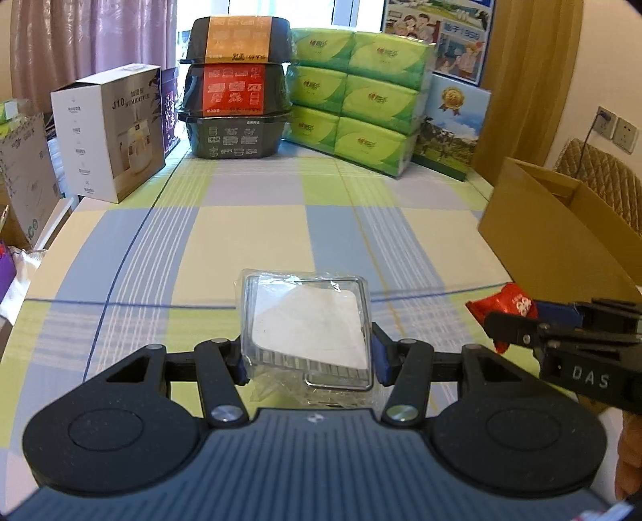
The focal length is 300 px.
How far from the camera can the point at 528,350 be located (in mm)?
255

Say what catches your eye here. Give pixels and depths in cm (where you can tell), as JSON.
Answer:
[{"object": "open cardboard box", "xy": [562, 237], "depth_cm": 25.0}, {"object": "clear plastic packet", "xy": [307, 325]}, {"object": "red candy packet", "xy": [504, 307], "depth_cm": 16.9}, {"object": "white humidifier box", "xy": [108, 132], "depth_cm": 30.1}, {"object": "milk carton box", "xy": [454, 128], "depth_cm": 51.1}]

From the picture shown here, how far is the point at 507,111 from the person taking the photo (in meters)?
0.65

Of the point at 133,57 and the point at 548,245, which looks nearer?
the point at 548,245

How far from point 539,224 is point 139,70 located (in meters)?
0.57

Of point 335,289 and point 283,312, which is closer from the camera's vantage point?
point 283,312

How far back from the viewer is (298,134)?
568 mm

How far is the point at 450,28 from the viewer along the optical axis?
416 millimetres

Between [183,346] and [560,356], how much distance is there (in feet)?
0.85

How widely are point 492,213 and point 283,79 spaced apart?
40.1 cm

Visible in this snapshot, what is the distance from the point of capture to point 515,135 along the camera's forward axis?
707 mm

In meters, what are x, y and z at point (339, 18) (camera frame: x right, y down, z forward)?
(0.123, -1.236, 1.199)

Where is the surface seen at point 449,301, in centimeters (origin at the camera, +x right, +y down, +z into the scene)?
(14.6, 5.1, 30.3)

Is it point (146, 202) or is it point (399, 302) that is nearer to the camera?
point (399, 302)

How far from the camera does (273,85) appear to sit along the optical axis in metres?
0.44

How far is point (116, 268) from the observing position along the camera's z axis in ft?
0.91

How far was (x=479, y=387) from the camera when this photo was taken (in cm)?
6.6
